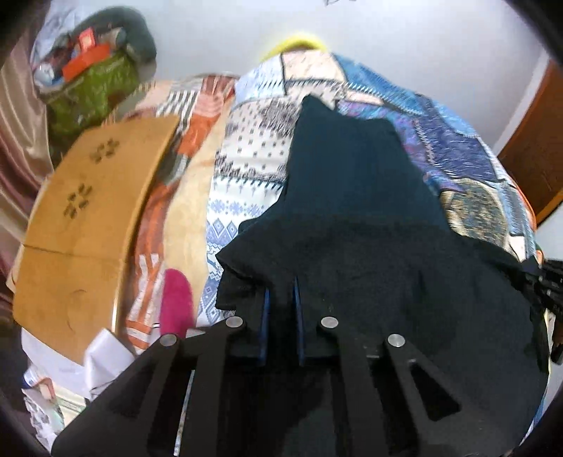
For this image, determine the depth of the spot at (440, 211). About 22.6 centimetres
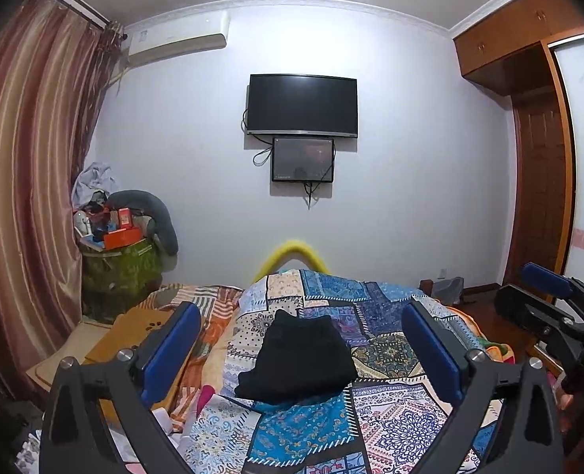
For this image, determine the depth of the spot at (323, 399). About 42.8 centimetres
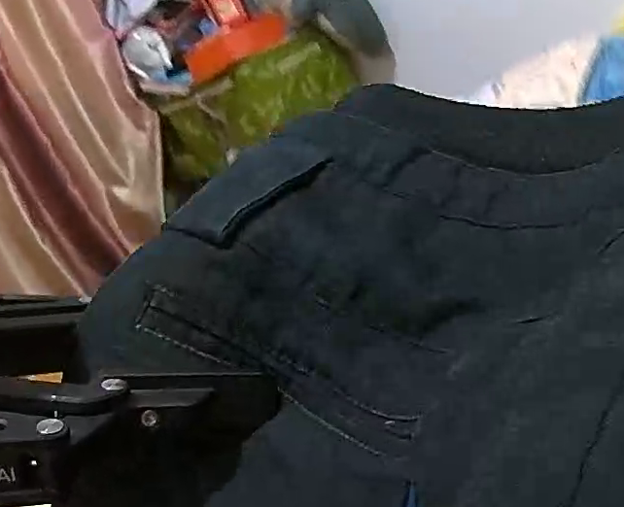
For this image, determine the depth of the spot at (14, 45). About 154.8 centimetres
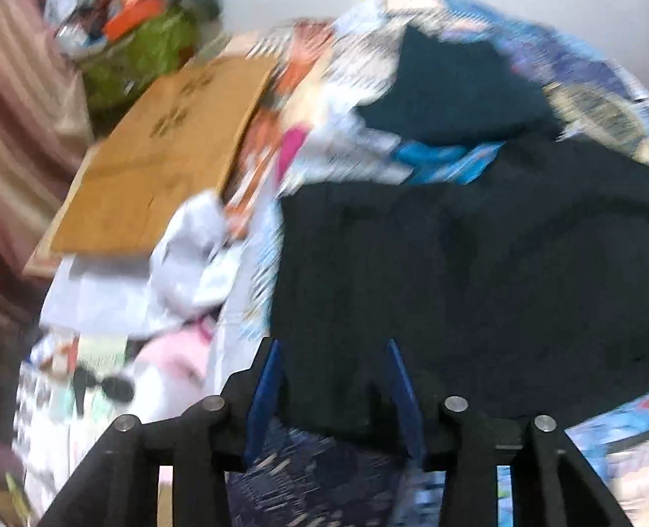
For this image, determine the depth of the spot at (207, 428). About 6.6 centimetres
